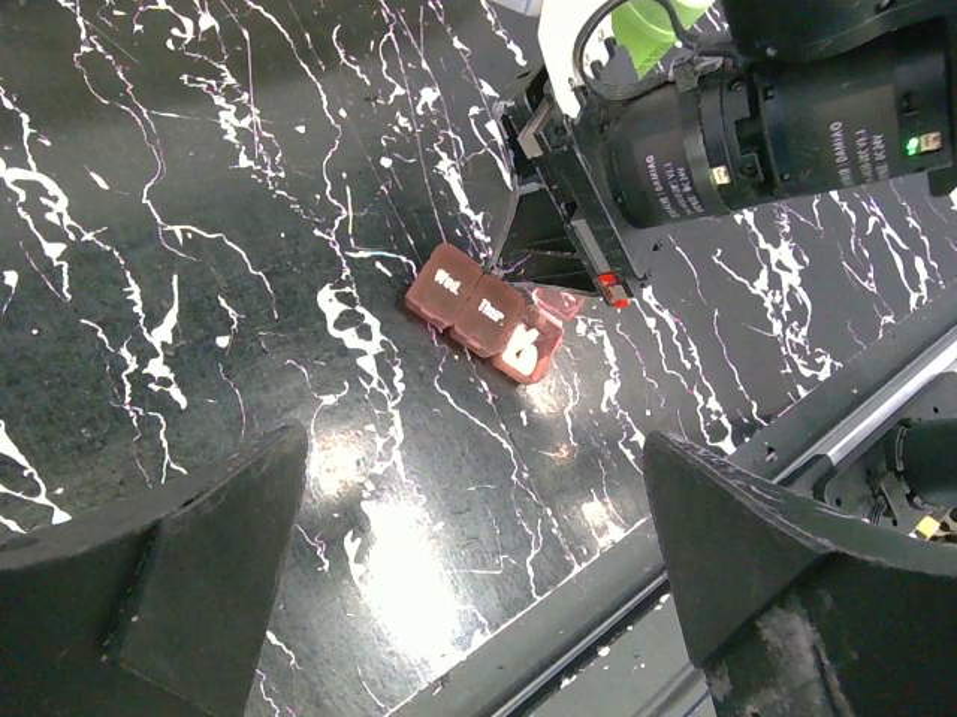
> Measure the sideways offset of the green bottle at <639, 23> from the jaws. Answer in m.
right by 0.085
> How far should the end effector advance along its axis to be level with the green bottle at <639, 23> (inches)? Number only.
10.2
